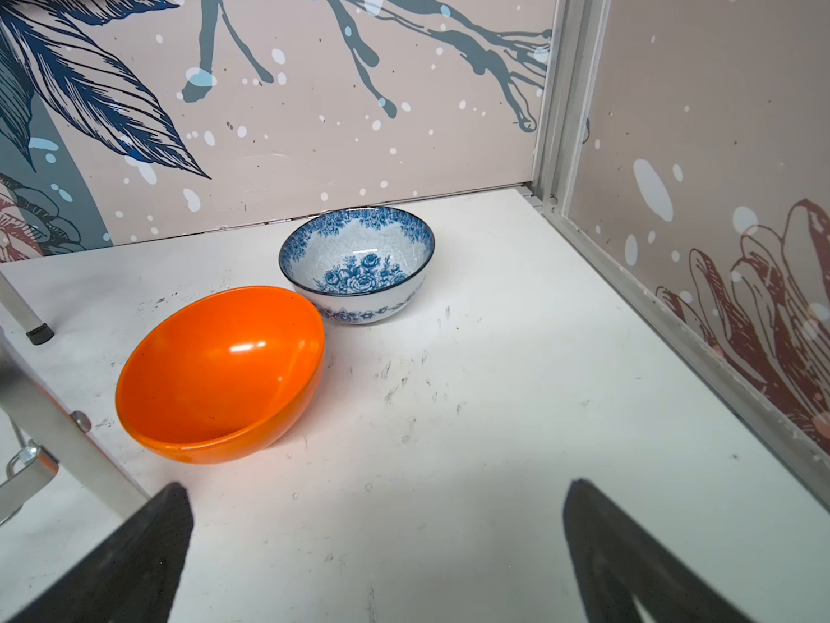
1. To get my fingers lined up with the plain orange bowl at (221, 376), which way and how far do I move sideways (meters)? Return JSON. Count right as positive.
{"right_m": -0.100}
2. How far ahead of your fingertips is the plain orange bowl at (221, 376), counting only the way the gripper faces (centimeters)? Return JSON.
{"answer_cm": 13.3}
